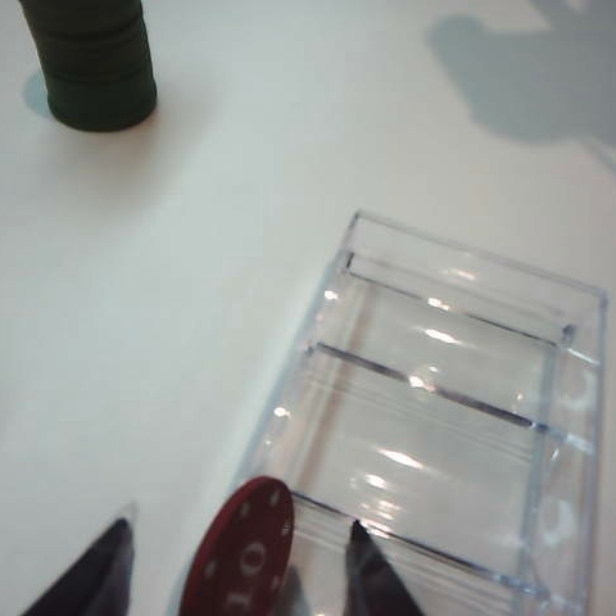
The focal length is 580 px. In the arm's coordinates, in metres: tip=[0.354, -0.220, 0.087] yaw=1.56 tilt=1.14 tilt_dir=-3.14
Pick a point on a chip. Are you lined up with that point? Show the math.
Chip: at (245, 560)
Spot straight below the gripper: (245, 569)
Error right in the image ≈ 0.000 m
Error up in the image ≈ 0.003 m
Image right, in the arm's axes = (cos(yaw), sin(yaw)) = (cos(1.56), sin(1.56)) = (0.011, 1.000)
Image up, in the arm's axes = (-sin(yaw), cos(yaw)) = (-1.000, 0.011)
Move = error right × image right + error up × image up = 0.000 × (0.011, 1.000) + 0.003 × (-1.000, 0.011) = (-0.003, 0.000) m
Goal = tip + move = (0.354, -0.220) + (-0.003, 0.000) = (0.351, -0.220) m
Distance to move = √((-0.003)² + 0.000²) = 0.003 m
Lined up (within 0.02 m)? 0.003 < 0.02, so yes
